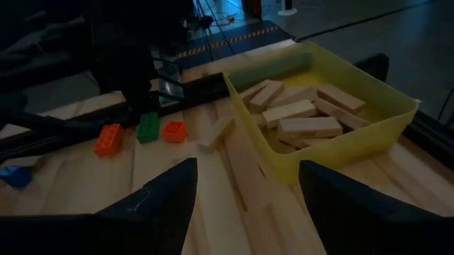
Which border of the image, left or right, is farther from the small blue block at (16, 176)?
(a) left
(b) right
=> (b) right
Which of the gripper's sides, left or right, faces the small blue block at (16, 176) from the wrist camera's view?
(a) right
(b) left
=> (b) left
If the picture loses rows of pixels from its bottom, does the green studded brick at (149, 125) outlast the small blue block at (16, 176)?
(a) yes
(b) no
=> (a) yes
Seen from the wrist camera, if a straight sideways move brings the gripper against the green studded brick at (149, 125), which side of the green studded brick at (149, 125), right or left, gets touched?
(a) left
(b) right
=> (b) right
Would turning the camera to the left make the green studded brick at (149, 125) drift toward the edge of the frame?
(a) yes
(b) no
=> (b) no
